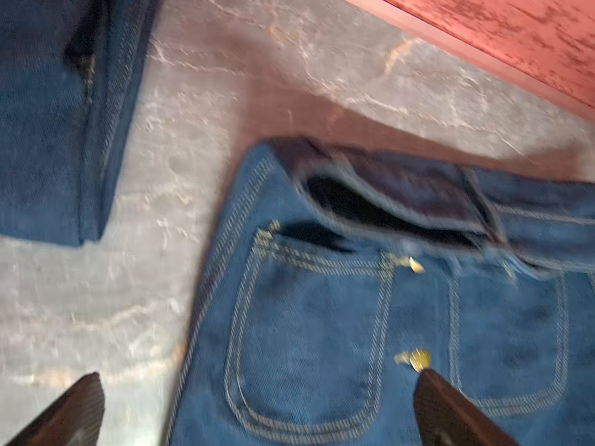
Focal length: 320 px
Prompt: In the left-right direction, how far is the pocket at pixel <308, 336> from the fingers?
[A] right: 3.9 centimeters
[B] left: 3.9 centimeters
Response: [A]

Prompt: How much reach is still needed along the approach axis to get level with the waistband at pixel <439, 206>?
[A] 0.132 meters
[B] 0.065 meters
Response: [A]

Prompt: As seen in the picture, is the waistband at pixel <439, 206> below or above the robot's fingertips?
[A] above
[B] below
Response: [A]

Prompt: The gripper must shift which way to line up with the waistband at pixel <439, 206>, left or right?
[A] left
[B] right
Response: [B]

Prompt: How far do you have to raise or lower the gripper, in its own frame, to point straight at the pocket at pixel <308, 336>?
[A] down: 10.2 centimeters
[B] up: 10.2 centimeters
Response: [A]

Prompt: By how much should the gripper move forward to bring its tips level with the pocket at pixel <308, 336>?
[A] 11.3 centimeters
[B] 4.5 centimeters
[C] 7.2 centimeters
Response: [A]

